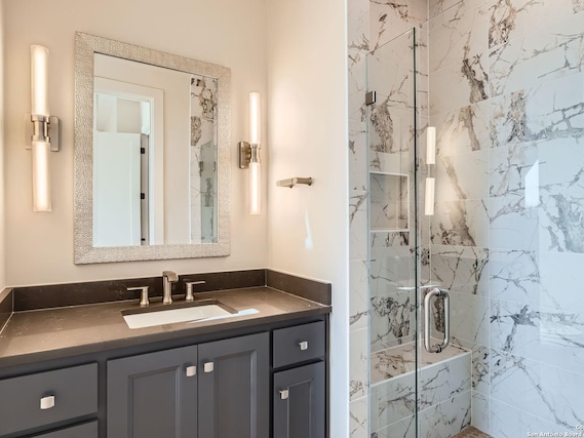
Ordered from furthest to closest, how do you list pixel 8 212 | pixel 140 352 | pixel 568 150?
pixel 568 150
pixel 8 212
pixel 140 352

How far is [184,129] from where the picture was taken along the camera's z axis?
6.47 ft

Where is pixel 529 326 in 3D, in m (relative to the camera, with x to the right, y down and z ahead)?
(1.35, 0.61, 2.04)

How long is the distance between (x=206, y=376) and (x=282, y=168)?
117 cm

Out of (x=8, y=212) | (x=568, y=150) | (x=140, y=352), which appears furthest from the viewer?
(x=568, y=150)

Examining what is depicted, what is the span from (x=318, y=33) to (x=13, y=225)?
5.46ft

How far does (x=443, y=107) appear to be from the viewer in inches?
80.3

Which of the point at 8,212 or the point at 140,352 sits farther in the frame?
the point at 8,212

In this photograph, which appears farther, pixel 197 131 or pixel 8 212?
pixel 197 131

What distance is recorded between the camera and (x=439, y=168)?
187 cm

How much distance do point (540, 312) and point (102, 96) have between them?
2586 mm

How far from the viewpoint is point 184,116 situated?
1.98 metres

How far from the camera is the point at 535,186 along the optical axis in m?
2.00

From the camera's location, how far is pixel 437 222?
1.92 metres

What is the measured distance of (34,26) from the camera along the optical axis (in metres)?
1.61

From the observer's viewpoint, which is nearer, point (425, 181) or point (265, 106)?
point (425, 181)

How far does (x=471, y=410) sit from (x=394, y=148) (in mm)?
1673

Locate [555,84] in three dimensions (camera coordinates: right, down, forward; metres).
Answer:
(1.42, -0.72, 1.92)

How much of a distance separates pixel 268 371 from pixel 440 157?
4.53 ft

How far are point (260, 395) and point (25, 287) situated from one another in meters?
1.14

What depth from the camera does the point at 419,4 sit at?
2.54 meters

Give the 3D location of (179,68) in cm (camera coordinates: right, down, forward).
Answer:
(-62, -83, 196)

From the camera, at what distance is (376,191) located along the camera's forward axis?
5.59 feet
